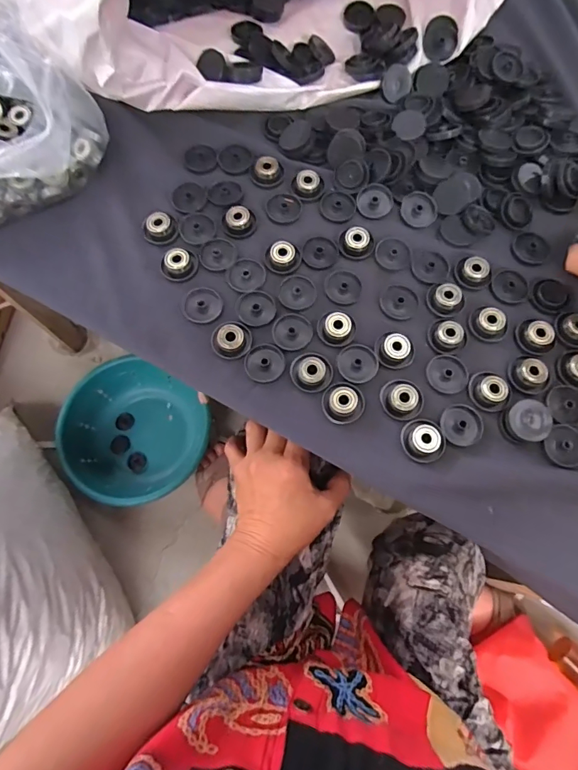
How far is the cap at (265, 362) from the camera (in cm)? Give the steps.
Endpoints: (244, 364), (285, 364)
Physical span: about 3.4 cm
Apparent span = 285 - 244 = 41 px
Focal length: about 440 px
Depth = focal length * physical span / apparent span = 440 * 3.4 / 41 = 36.5 cm
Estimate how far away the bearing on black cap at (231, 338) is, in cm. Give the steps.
Endpoints: (211, 340), (251, 340)
Physical span: about 3.3 cm
Apparent span = 251 - 211 = 40 px
Depth = focal length * physical span / apparent span = 440 * 3.3 / 40 = 36.3 cm
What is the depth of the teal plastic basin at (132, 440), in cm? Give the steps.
Endpoints: (54, 430), (210, 430)
Physical span: about 29.3 cm
Apparent span = 210 - 54 = 156 px
Depth = focal length * physical span / apparent span = 440 * 29.3 / 156 = 82.6 cm
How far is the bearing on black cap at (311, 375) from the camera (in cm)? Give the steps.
Endpoints: (290, 373), (332, 373)
Physical span: about 3.4 cm
Apparent span = 332 - 290 = 42 px
Depth = focal length * physical span / apparent span = 440 * 3.4 / 42 = 35.6 cm
